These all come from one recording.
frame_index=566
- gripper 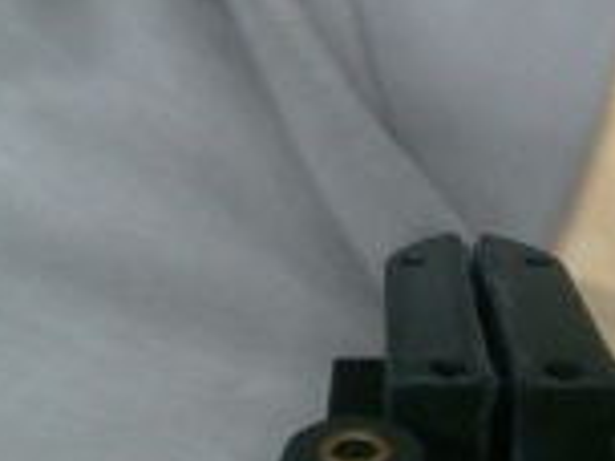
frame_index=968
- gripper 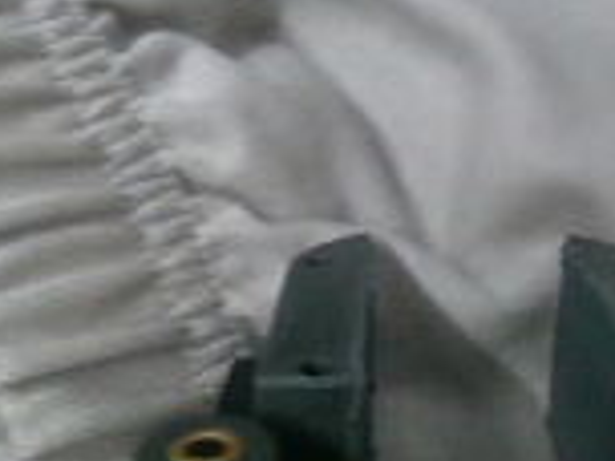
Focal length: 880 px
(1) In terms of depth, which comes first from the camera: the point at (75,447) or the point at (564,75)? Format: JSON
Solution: {"estimate": "point at (75,447)"}
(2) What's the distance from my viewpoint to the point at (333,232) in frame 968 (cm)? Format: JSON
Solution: {"estimate_cm": 11}
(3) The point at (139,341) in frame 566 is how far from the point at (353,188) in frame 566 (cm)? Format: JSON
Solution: {"estimate_cm": 3}
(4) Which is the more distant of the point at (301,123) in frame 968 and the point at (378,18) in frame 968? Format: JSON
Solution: {"estimate": "point at (378,18) in frame 968"}
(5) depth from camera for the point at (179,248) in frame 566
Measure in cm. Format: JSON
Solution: {"estimate_cm": 12}
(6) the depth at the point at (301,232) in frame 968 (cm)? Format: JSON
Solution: {"estimate_cm": 11}
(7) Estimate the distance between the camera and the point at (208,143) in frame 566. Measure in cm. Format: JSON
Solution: {"estimate_cm": 13}
